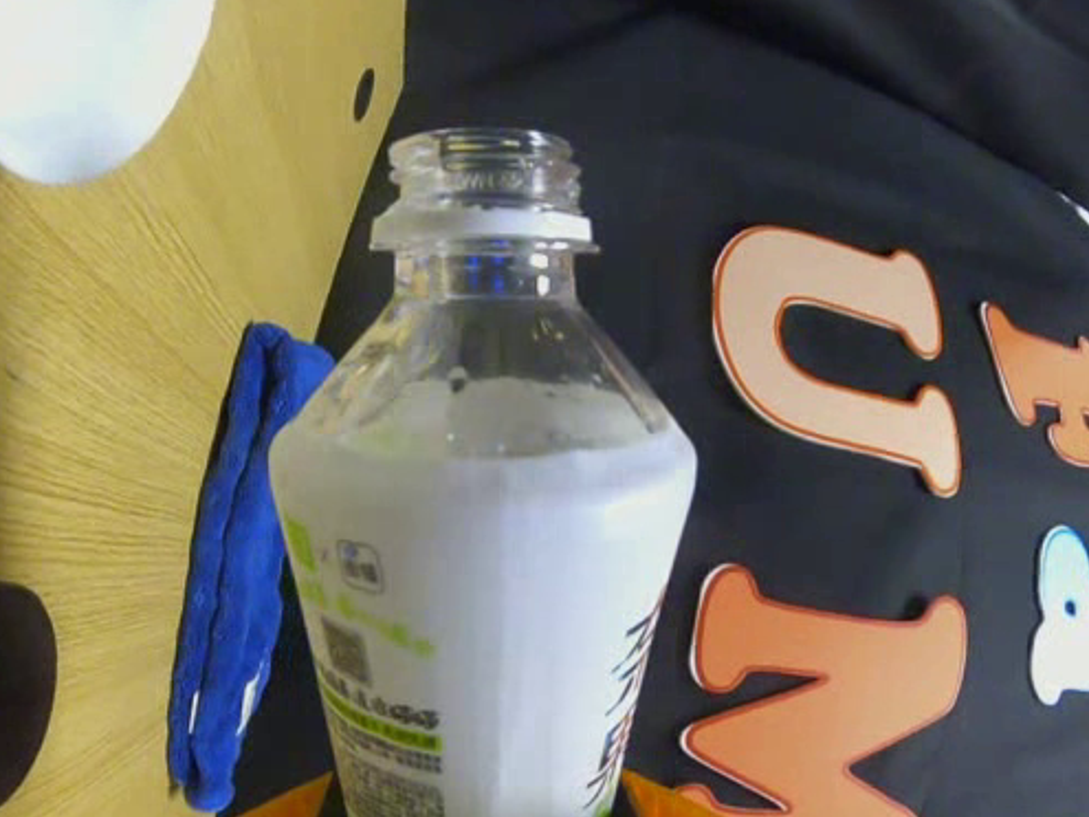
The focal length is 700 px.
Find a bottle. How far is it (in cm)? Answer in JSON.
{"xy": [485, 584], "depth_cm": 8.2}
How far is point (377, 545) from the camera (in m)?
0.083
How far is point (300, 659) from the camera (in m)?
0.545
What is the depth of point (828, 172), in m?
0.701
